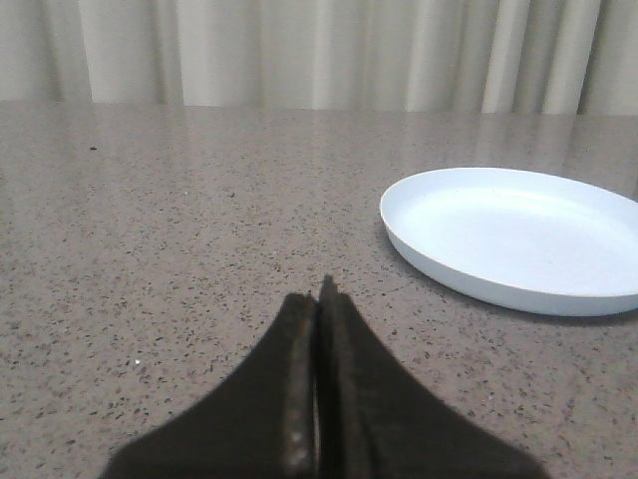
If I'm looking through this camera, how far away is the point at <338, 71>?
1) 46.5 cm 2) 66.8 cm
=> 2
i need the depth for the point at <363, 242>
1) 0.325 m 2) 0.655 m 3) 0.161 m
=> 1
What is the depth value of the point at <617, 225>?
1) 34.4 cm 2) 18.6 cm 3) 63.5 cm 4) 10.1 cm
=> 1
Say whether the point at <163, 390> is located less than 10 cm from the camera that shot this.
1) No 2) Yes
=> 1
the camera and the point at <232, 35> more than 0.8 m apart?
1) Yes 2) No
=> 2
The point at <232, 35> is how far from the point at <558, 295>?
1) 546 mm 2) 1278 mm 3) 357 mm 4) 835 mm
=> 1
